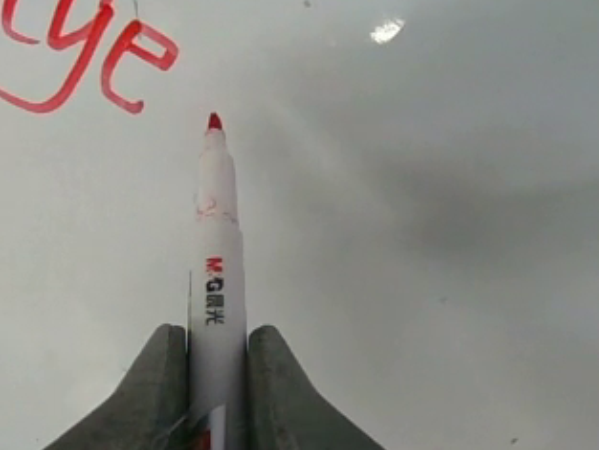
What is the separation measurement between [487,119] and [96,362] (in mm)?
154

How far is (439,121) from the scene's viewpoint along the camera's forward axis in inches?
7.68

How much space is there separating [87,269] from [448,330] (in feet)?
0.361

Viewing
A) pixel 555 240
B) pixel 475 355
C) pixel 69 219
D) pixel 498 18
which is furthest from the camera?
pixel 69 219

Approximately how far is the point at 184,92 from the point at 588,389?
0.128 meters

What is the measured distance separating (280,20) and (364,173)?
0.139 ft

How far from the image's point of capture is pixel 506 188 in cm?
19.8

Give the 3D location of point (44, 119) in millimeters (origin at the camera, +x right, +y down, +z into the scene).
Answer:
(-72, -30, 229)

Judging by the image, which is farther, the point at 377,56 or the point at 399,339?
the point at 399,339

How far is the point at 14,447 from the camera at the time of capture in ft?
1.023

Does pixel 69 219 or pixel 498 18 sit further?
pixel 69 219

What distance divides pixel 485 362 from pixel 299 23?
10.1 centimetres

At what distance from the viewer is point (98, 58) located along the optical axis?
0.702 feet

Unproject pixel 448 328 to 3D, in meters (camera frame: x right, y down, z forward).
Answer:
(0.039, 0.027, 0.222)

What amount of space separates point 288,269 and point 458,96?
67 mm

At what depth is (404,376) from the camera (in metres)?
0.234

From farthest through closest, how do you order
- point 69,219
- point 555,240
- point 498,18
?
point 69,219 > point 555,240 > point 498,18

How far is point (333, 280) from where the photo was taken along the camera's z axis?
0.225m

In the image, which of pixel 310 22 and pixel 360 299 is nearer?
pixel 310 22

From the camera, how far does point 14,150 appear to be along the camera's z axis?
23.8 centimetres

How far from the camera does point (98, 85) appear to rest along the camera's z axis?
0.715ft

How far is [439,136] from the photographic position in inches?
7.75

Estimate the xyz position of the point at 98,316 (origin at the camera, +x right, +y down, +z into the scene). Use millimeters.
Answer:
(-65, 30, 261)
